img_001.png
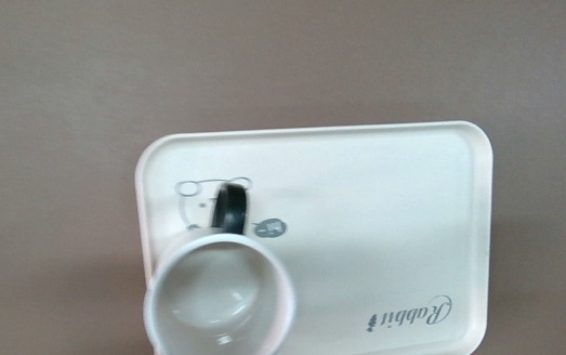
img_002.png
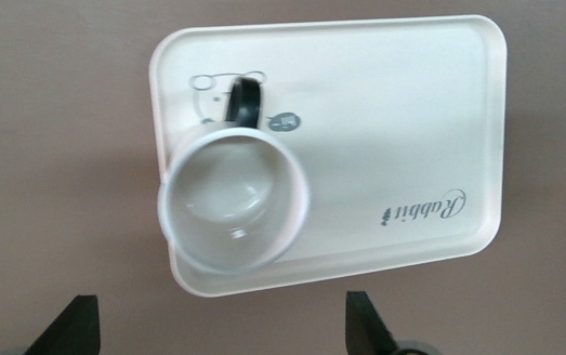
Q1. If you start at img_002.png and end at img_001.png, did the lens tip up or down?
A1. Up

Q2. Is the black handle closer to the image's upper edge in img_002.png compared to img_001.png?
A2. Yes

